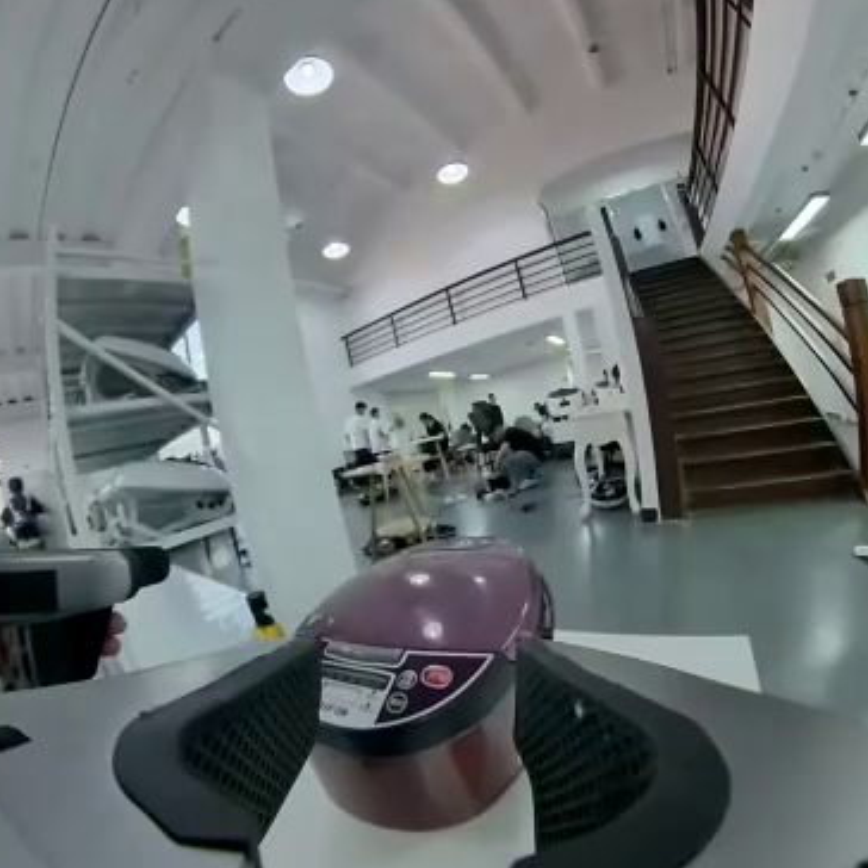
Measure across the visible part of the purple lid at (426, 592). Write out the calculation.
True size ≈ 23.8 cm
Opposite edges: (339, 587), (547, 600)
Size in the image = sqrt((547 - 339)^2 + (600 - 587)^2) = 208 px
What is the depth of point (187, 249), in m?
1.063
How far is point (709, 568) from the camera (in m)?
1.383
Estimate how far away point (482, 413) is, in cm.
566.5
